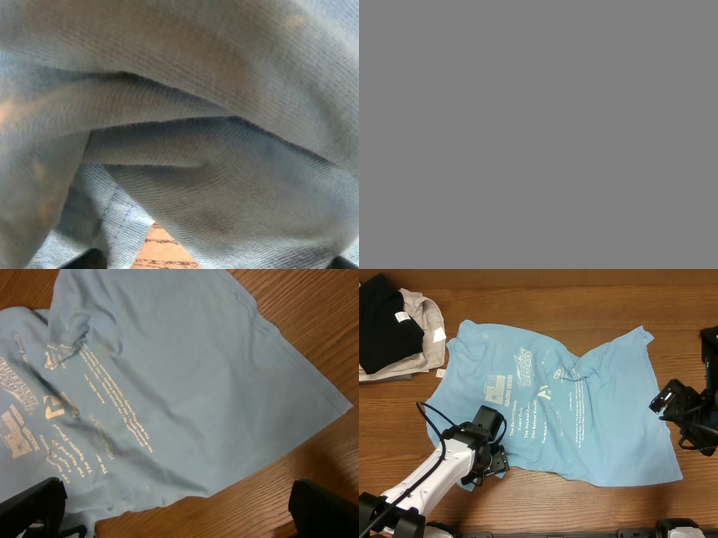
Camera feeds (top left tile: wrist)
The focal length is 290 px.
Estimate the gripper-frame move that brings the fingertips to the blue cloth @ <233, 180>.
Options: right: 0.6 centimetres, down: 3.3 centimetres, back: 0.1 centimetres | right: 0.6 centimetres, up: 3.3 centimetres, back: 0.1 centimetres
right: 0.6 centimetres, up: 3.3 centimetres, back: 0.1 centimetres
